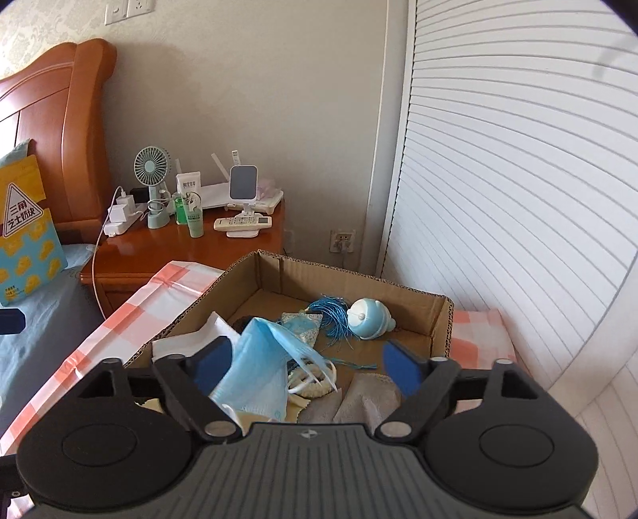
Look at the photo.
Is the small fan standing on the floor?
No, the small fan is standing on the wooden nightstand.

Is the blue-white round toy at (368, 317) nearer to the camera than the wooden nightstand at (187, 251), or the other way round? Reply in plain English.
The blue-white round toy.

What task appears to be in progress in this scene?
The gripper appears to be picking up or sorting assorted items in an open cardboard box.

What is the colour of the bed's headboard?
Reddish brown

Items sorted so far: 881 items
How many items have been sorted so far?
881 items

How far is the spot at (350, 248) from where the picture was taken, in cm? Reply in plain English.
Close to 104.3 centimetres.

